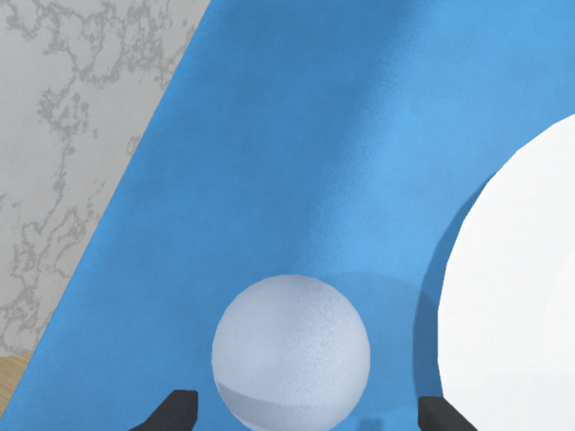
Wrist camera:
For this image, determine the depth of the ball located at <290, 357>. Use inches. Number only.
6.3
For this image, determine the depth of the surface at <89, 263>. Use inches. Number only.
9.6
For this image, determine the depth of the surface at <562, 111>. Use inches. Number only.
9.3
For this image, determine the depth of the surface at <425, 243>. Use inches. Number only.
9.0
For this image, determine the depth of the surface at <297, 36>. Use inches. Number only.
10.3
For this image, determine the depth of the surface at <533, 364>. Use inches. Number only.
8.1
